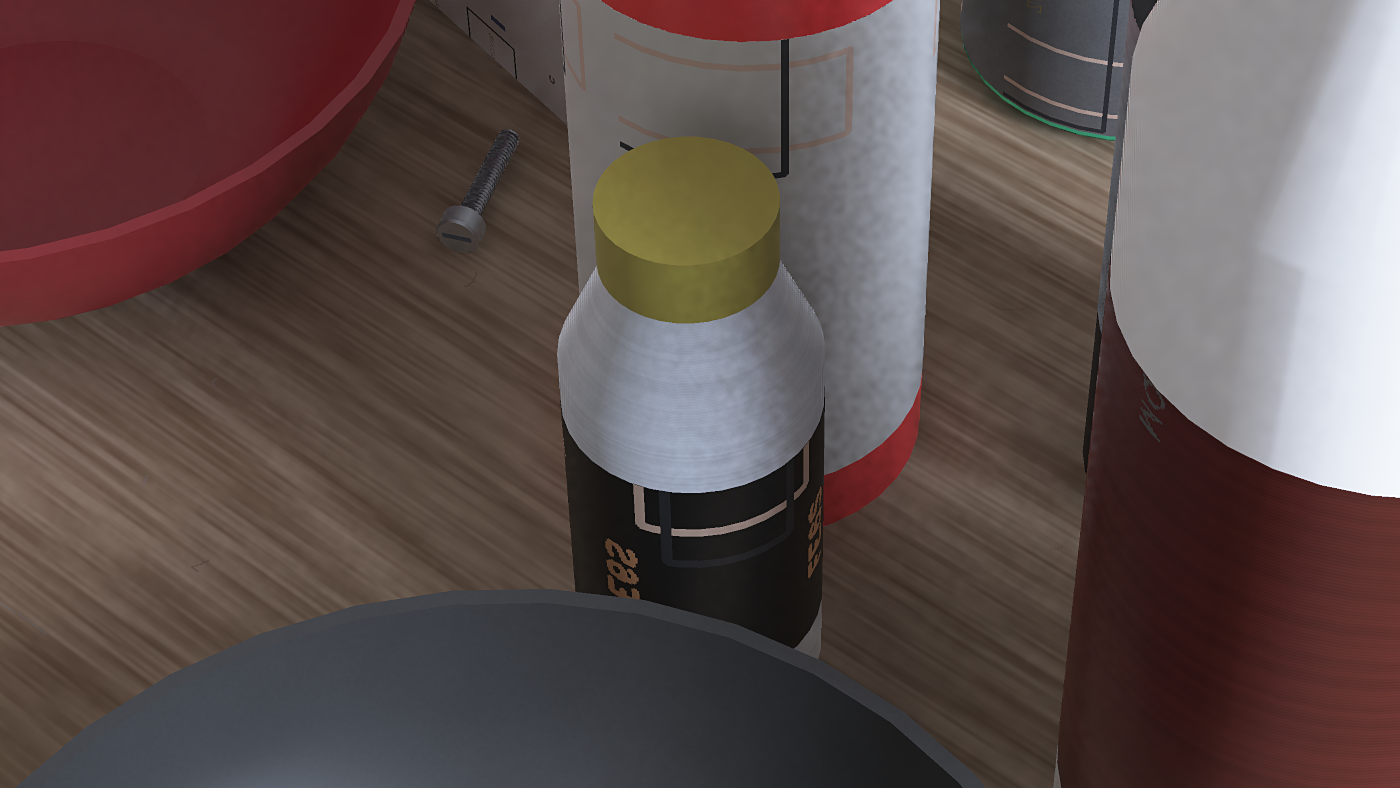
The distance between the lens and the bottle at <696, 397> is 19 inches.
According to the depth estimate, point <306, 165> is 23 inches from the camera.
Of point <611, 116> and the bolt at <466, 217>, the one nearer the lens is point <611, 116>.
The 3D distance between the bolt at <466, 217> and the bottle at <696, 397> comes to 6 inches.
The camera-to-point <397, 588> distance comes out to 23 inches.
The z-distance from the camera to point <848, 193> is 21 inches.
